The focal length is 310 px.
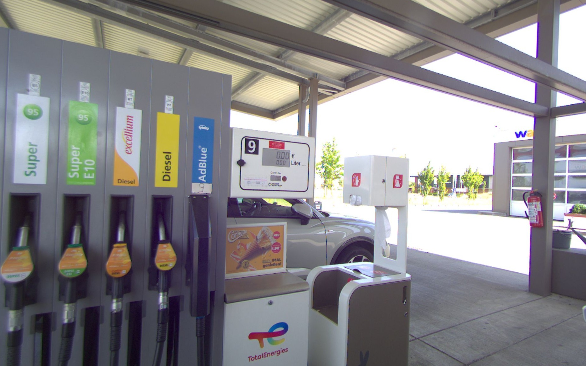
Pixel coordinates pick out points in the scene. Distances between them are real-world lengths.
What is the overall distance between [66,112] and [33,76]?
30 centimetres

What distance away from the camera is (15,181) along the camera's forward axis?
113 centimetres

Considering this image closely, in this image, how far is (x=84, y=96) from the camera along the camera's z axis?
1.20m

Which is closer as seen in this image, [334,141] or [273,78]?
[273,78]

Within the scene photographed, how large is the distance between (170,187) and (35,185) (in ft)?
1.53

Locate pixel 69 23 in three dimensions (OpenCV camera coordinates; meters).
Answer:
(-0.90, -0.62, 1.27)

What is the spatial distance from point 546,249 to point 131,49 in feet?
18.1

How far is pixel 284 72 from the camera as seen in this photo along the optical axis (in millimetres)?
1658

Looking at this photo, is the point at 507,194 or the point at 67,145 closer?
the point at 67,145

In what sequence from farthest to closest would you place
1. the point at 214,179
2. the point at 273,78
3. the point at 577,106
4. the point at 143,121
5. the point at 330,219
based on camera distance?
1. the point at 577,106
2. the point at 330,219
3. the point at 273,78
4. the point at 214,179
5. the point at 143,121

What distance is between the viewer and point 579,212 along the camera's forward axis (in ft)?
34.5

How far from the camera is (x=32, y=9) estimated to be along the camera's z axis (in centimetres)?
120

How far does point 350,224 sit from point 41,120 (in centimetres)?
323

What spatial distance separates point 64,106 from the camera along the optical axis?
1.16 meters

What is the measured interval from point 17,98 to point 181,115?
629 mm

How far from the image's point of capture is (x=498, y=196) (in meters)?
16.9

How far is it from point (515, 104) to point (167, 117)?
4.31m

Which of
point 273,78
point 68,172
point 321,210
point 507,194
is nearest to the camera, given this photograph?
point 68,172

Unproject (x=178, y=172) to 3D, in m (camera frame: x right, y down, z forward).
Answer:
(-0.49, -0.04, 1.35)

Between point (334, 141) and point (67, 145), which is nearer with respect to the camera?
point (67, 145)

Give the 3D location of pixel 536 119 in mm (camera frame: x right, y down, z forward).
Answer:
(3475, -868, 4442)

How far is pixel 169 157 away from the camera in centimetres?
141

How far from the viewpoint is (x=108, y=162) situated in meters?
1.24
